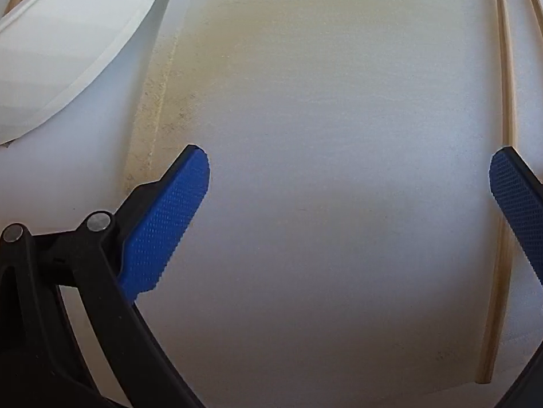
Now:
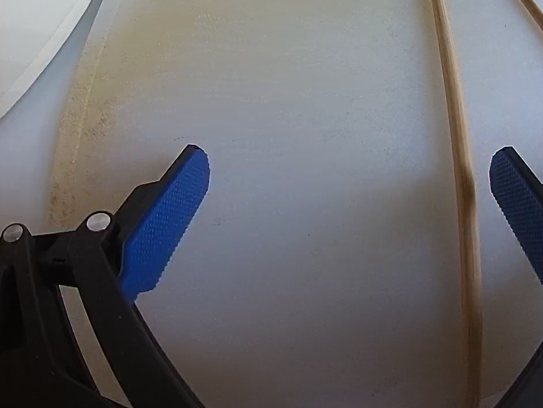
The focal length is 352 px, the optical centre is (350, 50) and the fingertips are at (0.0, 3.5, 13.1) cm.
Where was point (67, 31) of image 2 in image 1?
[133, 29]
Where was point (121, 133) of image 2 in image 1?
[202, 128]
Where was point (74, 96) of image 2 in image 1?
[147, 91]
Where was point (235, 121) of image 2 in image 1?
[311, 120]
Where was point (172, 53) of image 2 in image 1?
[248, 55]
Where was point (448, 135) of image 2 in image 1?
[499, 139]
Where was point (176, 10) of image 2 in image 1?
[248, 15]
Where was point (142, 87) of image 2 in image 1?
[221, 86]
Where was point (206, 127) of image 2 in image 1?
[281, 126]
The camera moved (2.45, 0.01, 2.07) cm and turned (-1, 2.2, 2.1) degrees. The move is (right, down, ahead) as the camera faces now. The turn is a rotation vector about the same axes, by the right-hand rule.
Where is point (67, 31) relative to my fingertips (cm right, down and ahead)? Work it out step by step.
Match in image 1: (133, 29)
Lens distortion: too large to triangulate
Depth by eye ≈ 14.5 cm
Right of the camera ≈ -15.3 cm
Down from the camera ≈ -1.0 cm
Offset = (right, down, depth) - fingertips = (-15.3, -1.0, 14.5) - (0.0, 3.5, 13.1) = (-15.3, -4.5, 1.4) cm
Between the fingers? no
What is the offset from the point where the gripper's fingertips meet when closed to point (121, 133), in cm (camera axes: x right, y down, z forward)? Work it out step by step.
Match in image 1: (202, 128)
Lens distortion: too large to triangulate
Depth by eye ≈ 11.8 cm
Right of the camera ≈ -9.3 cm
Down from the camera ≈ 3.4 cm
Offset = (right, down, depth) - fingertips = (-9.3, 3.4, 11.8) - (0.0, 3.5, 13.1) = (-9.3, -0.1, -1.3) cm
Between the fingers? no
